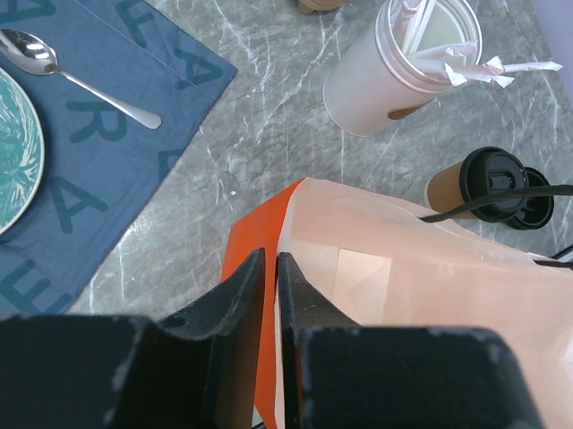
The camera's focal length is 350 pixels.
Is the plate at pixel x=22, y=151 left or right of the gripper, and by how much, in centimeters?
It comes to 25.2 cm to the left.
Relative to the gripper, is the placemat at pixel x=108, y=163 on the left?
yes
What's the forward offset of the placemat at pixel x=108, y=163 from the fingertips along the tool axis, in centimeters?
I'd say 19.7 cm.
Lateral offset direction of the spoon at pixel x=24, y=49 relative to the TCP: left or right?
Left, I think.
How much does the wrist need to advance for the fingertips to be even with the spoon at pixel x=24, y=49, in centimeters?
26.6 cm or so.
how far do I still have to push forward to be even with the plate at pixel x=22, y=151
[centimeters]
17.9 cm ahead.
